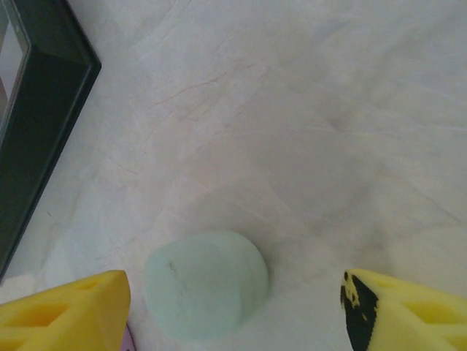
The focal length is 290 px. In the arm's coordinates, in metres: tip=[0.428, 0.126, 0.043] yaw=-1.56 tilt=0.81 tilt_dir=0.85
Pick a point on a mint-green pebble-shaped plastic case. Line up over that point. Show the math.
Mint-green pebble-shaped plastic case: at (206, 284)
Where the gripper would land: (253, 276)
Error right in the image ≈ -0.016 m
Error up in the image ≈ -0.004 m
Image right, in the arm's axes = (cos(yaw), sin(yaw)) = (cos(-1.56), sin(-1.56)) = (0.011, -1.000)
Image up, in the arm's axes = (-sin(yaw), cos(yaw)) = (1.000, 0.011)
Move = error right * image right + error up * image up = -0.016 * (0.011, -1.000) + (-0.004) * (1.000, 0.011) = (-0.004, 0.016) m
Target = tip + move = (0.428, 0.126) + (-0.004, 0.016) = (0.424, 0.142) m
Distance to move = sqrt((-0.004)^2 + 0.016^2) = 0.016 m
Lined up before moving (within 0.02 m)? 0.016 < 0.02, so yes
